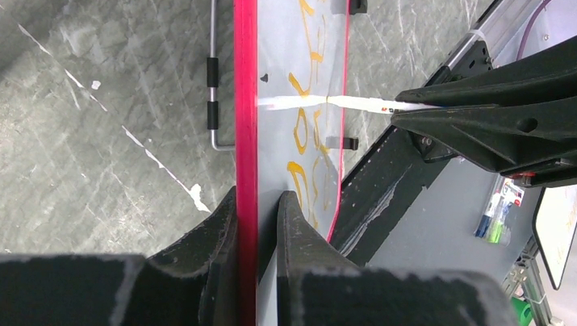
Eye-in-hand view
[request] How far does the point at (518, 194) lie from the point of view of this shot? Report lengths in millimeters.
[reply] 677 millimeters, roughly.
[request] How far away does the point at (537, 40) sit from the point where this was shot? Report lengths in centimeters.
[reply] 63.5 centimeters.
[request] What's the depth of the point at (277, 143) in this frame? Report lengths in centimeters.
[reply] About 12.8 centimeters.
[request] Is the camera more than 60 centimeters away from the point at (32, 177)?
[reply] nope
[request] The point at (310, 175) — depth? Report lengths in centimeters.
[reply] 20.3 centimeters, roughly.
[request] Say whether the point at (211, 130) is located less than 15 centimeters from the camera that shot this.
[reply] nope
